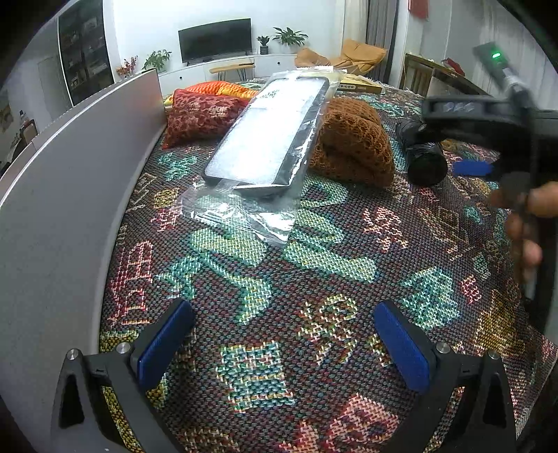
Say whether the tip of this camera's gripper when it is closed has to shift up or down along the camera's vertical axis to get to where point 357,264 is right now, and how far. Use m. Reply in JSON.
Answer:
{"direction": "up", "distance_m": 0.019}

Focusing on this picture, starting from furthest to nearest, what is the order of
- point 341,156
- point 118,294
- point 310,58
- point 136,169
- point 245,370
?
1. point 310,58
2. point 136,169
3. point 341,156
4. point 118,294
5. point 245,370

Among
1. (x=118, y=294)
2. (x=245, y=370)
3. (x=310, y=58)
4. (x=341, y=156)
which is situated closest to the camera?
(x=245, y=370)

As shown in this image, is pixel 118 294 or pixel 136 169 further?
pixel 136 169

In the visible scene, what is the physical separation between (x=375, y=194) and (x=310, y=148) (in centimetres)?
6.7

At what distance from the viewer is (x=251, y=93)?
220 millimetres

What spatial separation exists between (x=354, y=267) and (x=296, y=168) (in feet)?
0.253

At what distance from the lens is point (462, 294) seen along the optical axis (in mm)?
110

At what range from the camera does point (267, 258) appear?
0.129 metres

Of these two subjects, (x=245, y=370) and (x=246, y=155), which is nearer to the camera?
(x=245, y=370)

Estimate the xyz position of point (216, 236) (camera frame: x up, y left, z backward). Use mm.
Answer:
(2, 44, -139)

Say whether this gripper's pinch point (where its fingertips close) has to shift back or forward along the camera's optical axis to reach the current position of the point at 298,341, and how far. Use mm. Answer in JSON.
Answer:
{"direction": "back", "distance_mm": 31}

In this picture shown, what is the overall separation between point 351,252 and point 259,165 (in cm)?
9.1

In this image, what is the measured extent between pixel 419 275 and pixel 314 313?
77 millimetres

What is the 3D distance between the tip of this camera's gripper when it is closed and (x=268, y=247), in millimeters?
31

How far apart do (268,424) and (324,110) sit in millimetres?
226

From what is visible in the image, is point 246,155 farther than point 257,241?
Yes

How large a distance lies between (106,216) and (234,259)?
112 mm

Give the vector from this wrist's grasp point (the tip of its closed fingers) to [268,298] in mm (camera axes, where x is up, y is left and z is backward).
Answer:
(3, 7, 17)

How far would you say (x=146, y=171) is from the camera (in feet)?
0.621

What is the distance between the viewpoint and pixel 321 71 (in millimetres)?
186

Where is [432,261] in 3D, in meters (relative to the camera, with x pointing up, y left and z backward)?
(-0.015, -0.109, -0.127)

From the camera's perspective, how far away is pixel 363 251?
0.133 m

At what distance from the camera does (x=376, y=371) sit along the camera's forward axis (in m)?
0.088

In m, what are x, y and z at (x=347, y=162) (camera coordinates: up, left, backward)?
(0.061, -0.051, -0.156)

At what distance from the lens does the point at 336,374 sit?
3.50 inches

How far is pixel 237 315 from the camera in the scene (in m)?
0.108
